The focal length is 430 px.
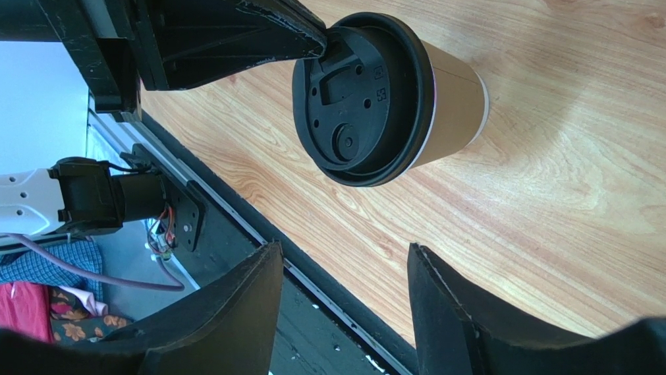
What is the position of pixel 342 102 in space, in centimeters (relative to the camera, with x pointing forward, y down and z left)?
(21.7, -4.3, -0.5)

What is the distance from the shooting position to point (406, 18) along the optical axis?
0.309 m

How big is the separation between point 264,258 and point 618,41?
21.9cm

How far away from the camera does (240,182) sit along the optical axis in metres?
0.476

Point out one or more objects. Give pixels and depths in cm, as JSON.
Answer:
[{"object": "cup", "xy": [379, 92], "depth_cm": 20.0}]

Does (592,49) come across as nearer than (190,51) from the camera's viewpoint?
No

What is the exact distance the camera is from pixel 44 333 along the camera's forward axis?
0.838 metres

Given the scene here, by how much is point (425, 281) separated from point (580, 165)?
0.581ft

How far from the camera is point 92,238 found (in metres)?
0.823

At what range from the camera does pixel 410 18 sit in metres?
0.307

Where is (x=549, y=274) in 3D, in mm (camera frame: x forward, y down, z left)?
(256, 54, -134)

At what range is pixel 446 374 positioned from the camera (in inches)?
3.49

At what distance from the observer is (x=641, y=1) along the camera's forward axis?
0.698 ft

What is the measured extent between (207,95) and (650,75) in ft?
1.403

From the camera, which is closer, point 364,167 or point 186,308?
point 186,308

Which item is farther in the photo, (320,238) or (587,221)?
(320,238)

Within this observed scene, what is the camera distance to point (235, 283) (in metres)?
0.105

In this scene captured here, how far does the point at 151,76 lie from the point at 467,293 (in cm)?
16.0
